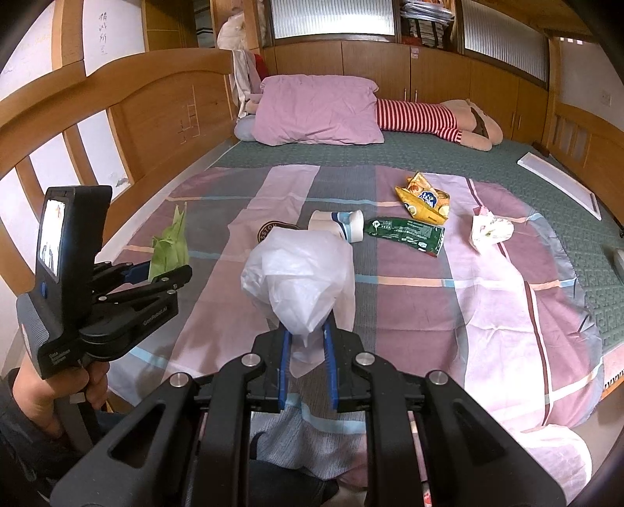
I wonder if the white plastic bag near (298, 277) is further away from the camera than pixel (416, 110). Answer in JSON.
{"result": false}
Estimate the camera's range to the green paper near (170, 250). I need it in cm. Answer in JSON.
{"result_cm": 21.3}
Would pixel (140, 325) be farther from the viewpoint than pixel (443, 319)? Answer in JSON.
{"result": false}
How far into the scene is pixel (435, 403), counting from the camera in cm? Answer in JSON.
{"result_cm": 5.2}
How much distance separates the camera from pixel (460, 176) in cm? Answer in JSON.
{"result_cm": 54.7}
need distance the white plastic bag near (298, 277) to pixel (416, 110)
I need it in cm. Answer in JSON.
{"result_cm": 110.4}
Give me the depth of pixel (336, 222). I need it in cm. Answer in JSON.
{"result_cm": 38.0}
